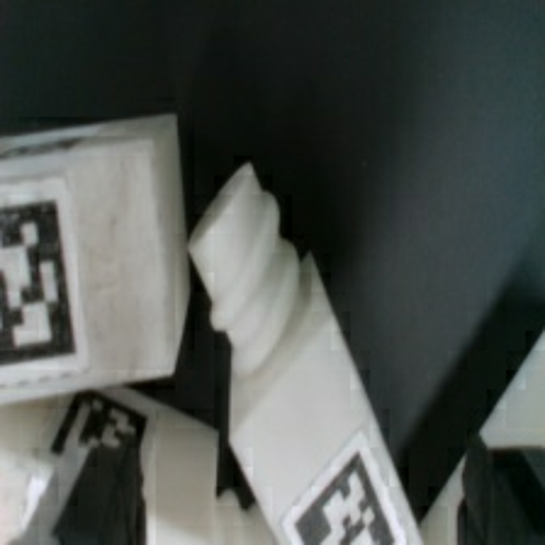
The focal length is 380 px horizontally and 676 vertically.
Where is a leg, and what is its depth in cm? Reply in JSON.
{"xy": [281, 341], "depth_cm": 9.5}
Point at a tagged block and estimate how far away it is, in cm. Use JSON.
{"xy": [74, 244], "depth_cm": 8.2}
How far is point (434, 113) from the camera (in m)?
0.115
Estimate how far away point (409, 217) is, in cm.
12.0
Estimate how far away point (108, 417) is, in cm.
10.9
